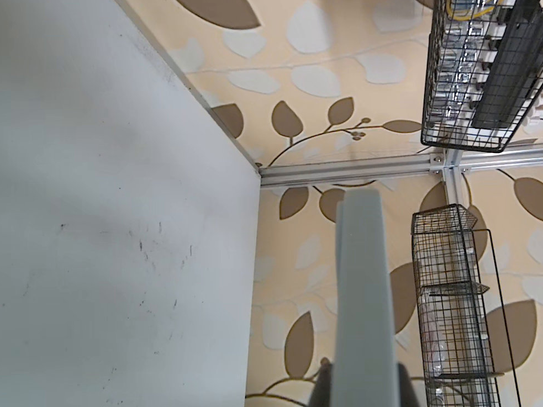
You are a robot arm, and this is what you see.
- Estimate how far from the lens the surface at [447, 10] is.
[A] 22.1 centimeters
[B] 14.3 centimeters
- [A] 22.1 centimeters
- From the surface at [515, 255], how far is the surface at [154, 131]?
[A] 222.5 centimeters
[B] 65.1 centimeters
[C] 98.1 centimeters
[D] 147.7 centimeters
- [B] 65.1 centimeters
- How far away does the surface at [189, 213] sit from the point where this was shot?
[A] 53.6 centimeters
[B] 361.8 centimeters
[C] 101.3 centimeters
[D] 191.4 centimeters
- [A] 53.6 centimeters
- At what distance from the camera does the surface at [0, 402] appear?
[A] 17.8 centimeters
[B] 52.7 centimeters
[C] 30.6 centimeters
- [C] 30.6 centimeters
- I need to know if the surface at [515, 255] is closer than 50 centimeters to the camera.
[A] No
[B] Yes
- [A] No
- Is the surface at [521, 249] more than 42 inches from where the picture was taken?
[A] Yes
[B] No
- [B] No
